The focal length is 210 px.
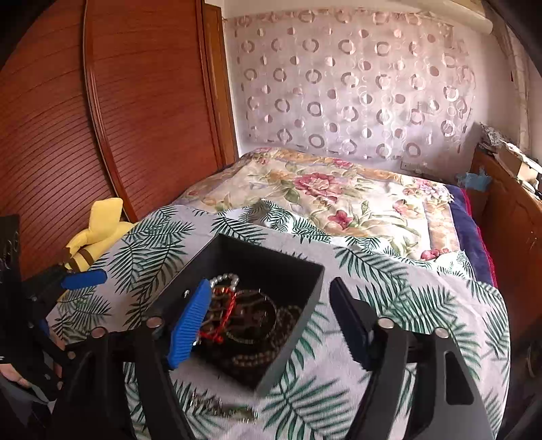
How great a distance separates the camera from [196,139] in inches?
41.96

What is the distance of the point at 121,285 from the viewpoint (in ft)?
0.83

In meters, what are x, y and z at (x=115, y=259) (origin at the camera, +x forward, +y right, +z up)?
(0.299, -0.282, -0.056)

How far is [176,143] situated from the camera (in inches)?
37.37

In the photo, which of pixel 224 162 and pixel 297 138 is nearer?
pixel 224 162

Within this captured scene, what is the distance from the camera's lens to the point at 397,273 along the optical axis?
9.01 inches

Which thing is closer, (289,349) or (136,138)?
(289,349)

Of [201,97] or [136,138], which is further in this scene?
[201,97]

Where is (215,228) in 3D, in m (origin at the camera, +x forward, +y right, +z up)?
(0.341, -0.091, 0.000)

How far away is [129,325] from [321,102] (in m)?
1.98

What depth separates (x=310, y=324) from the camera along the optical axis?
0.20 meters

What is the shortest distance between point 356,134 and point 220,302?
1.91m

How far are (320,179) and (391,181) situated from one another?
1.372 ft

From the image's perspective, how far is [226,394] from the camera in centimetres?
14.4

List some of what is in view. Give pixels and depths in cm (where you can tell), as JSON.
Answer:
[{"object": "floral quilt", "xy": [325, 190], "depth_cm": 97.0}, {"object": "wooden headboard", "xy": [102, 129]}]

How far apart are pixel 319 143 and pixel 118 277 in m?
1.96

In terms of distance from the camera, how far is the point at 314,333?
18.8cm

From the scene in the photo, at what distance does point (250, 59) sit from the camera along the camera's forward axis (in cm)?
154.8
